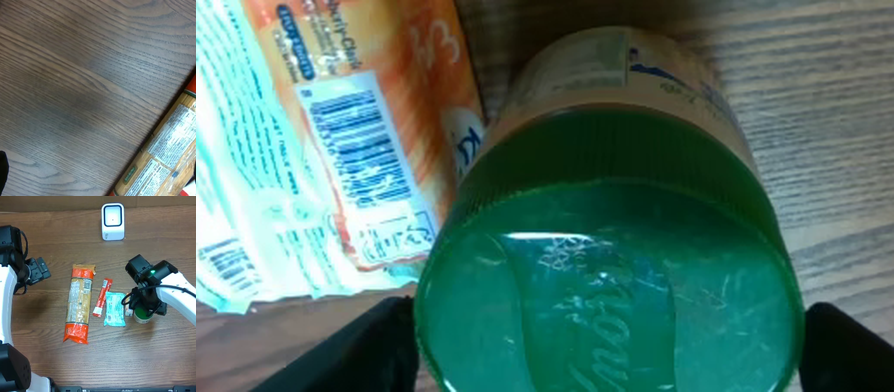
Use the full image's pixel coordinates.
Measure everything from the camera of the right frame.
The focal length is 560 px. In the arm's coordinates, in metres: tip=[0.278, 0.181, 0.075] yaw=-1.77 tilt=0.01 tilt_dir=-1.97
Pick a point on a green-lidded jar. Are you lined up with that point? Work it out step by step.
Green-lidded jar: pixel (617, 316)
Where the gripper would land: (612, 328)
Gap right in the image ≈ 0.001 m
Gap up in the image ≈ 0.007 m
Image right, in the arm's axes = (cos(yaw), sin(yaw)) = (cos(-1.77), sin(-1.77)) = (-0.198, -0.980)
Image up, in the arm's axes = (-sin(yaw), cos(yaw)) = (0.980, -0.198)
Move = gap right · image right + gap up · image up = 0.001 · (-0.198, -0.980) + 0.007 · (0.980, -0.198) = (0.007, -0.002) m
Goal = tip + move = (0.278, 0.181) + (0.007, -0.002) = (0.285, 0.179) m
Length of the move = √(0.007² + (-0.002)²) = 0.007 m
Lined up (within 0.02 m)? 0.007 < 0.02, so yes
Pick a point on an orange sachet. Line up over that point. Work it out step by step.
Orange sachet: pixel (349, 110)
Where the gripper would land: (612, 328)
Gap right in the image ≈ -0.052 m
Gap up in the image ≈ 0.026 m
Image right, in the arm's axes = (cos(yaw), sin(yaw)) = (cos(-1.77), sin(-1.77)) = (-0.198, -0.980)
Image up, in the arm's axes = (-sin(yaw), cos(yaw)) = (0.980, -0.198)
Move = gap right · image right + gap up · image up = -0.052 · (-0.198, -0.980) + 0.026 · (0.980, -0.198) = (0.036, 0.046) m
Goal = tip + move = (0.278, 0.181) + (0.036, 0.046) = (0.314, 0.227) m
Length of the move = √(0.036² + 0.046²) = 0.058 m
Lined up to begin with (within 0.02 m)? 0.058 ≥ 0.02, so no
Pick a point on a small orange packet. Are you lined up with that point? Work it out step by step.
Small orange packet: pixel (361, 73)
Where the gripper would land: (612, 328)
Gap right in the image ≈ -0.050 m
Gap up in the image ≈ 0.034 m
Image right, in the arm's axes = (cos(yaw), sin(yaw)) = (cos(-1.77), sin(-1.77)) = (-0.198, -0.980)
Image up, in the arm's axes = (-sin(yaw), cos(yaw)) = (0.980, -0.198)
Move = gap right · image right + gap up · image up = -0.050 · (-0.198, -0.980) + 0.034 · (0.980, -0.198) = (0.043, 0.042) m
Goal = tip + move = (0.278, 0.181) + (0.043, 0.042) = (0.321, 0.223) m
Length of the move = √(0.043² + 0.042²) = 0.060 m
Lined up (within 0.02 m)? 0.060 ≥ 0.02, so no
